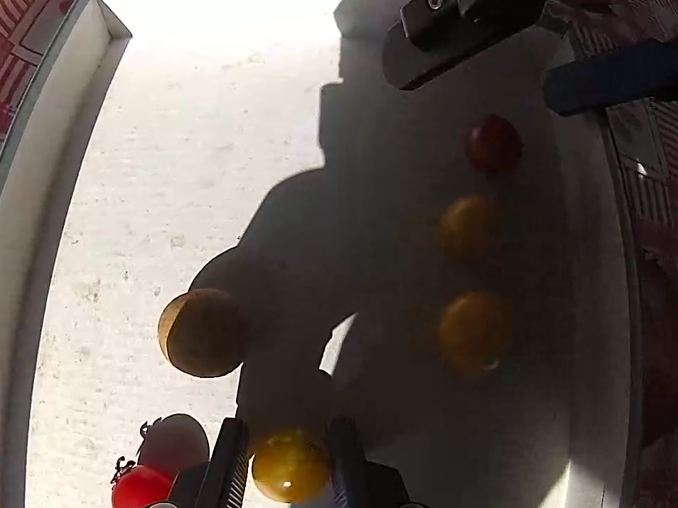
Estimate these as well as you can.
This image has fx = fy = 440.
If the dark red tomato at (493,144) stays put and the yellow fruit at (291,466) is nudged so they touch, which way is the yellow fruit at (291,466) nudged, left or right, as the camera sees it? right
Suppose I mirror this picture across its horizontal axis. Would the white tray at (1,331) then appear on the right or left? left
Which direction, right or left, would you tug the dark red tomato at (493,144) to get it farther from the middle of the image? right
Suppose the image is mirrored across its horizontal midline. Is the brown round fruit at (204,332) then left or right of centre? left
